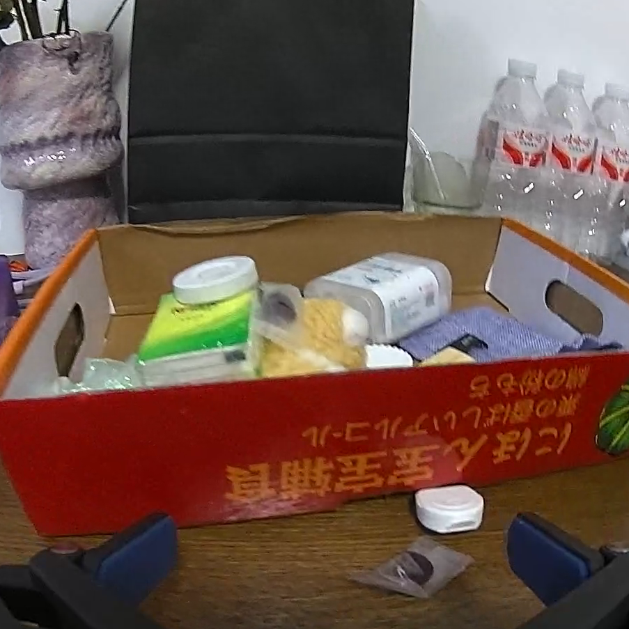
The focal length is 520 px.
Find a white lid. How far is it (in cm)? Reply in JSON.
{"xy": [221, 278], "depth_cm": 22.8}
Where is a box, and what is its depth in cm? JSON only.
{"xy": [89, 463], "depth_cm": 17.0}
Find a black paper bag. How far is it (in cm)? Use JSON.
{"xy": [271, 60], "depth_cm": 38.4}
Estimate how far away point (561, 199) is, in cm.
52.5
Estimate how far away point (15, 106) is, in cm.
35.6
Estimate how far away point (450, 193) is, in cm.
52.1
